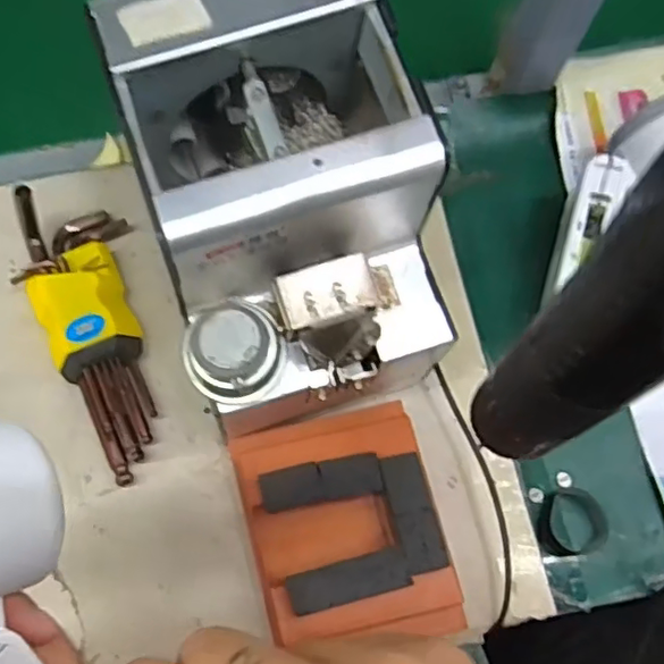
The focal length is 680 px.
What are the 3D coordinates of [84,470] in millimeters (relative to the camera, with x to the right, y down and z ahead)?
(-145, 81, 376)

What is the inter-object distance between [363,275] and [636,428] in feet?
0.689

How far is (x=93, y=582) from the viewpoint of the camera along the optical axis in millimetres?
354

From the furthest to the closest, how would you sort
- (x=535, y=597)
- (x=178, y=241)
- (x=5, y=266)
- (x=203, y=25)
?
1. (x=5, y=266)
2. (x=535, y=597)
3. (x=203, y=25)
4. (x=178, y=241)

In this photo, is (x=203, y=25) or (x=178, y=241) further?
(x=203, y=25)

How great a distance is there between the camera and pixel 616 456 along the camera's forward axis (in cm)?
40.9

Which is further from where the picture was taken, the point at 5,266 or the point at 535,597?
the point at 5,266

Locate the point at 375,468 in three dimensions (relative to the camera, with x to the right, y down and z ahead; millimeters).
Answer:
(21, 72, 347)

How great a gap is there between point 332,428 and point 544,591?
150 millimetres

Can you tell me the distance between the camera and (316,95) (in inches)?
15.05

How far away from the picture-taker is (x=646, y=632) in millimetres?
475

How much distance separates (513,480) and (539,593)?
0.212 ft

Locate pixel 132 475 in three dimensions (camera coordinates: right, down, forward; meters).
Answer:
(-0.117, 0.084, 0.376)

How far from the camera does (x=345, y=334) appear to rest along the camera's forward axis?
12.82 inches

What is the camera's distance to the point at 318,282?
32.1 cm

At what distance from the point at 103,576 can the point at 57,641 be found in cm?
15.2

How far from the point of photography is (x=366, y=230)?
34.0 cm

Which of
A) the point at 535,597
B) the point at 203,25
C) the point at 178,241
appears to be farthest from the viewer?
the point at 535,597

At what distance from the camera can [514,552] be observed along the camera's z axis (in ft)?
1.244

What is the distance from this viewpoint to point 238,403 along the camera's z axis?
318 mm

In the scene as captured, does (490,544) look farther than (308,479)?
Yes

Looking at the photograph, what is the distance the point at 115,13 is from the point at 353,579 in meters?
0.277

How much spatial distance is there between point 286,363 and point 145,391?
110 mm
